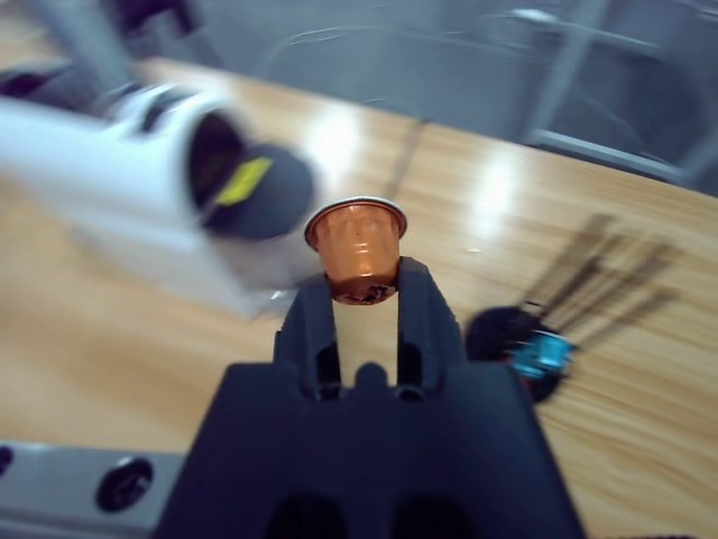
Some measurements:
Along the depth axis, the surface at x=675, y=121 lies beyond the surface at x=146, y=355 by 1.06 m.
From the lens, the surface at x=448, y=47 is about 2.12 m away.
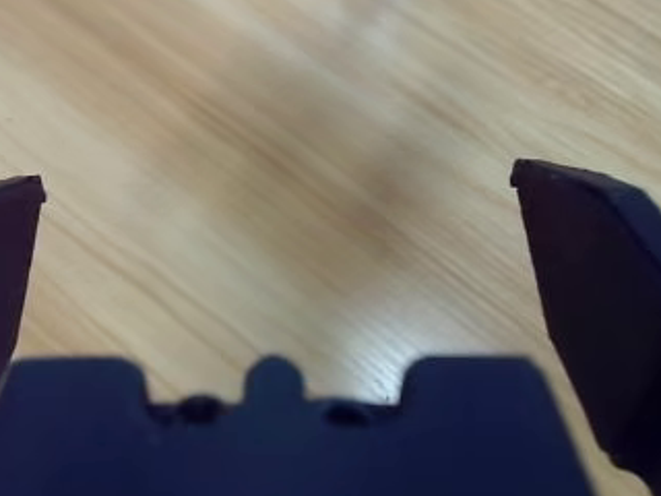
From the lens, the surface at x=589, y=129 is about 0.29 m away.
